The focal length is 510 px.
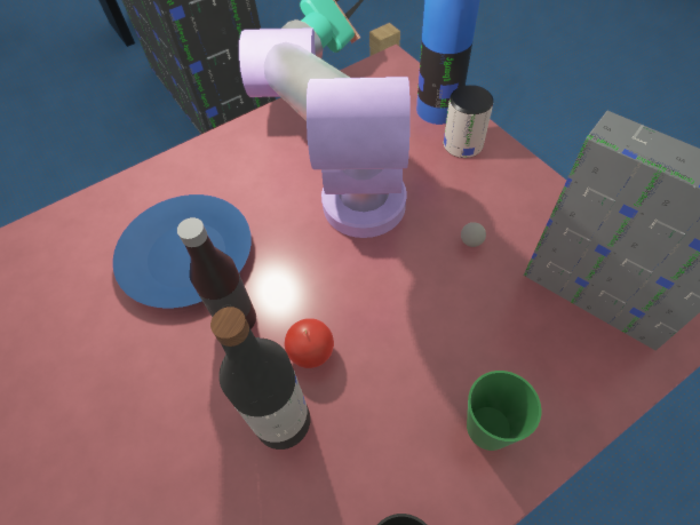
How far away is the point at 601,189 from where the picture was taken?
0.592 m

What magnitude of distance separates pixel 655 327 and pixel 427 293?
31.6 cm

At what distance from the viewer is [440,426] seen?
0.680 m

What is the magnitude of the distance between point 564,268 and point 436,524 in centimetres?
38.6

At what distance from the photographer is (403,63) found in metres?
1.101

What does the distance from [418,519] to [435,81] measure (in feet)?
2.331

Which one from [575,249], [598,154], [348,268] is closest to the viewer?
[598,154]

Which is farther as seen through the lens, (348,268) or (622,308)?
(348,268)

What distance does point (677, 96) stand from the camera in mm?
2335

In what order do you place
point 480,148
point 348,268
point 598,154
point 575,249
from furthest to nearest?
1. point 480,148
2. point 348,268
3. point 575,249
4. point 598,154

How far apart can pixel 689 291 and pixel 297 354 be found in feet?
1.619

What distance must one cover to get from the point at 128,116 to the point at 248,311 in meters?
2.065

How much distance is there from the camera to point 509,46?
2.592 metres

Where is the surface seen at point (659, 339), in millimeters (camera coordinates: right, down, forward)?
(428, 106, 701)

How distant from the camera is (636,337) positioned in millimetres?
729

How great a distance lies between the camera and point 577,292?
74.4 centimetres

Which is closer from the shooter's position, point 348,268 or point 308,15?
point 348,268

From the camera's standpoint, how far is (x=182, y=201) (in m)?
0.889

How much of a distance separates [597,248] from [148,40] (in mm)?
2234

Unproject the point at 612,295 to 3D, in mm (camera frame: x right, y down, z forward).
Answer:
(363, 46, 701)

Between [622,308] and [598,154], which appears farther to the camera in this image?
[622,308]

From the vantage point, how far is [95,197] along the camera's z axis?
93.1cm

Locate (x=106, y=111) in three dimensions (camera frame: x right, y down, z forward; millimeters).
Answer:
(-1164, -723, 2458)
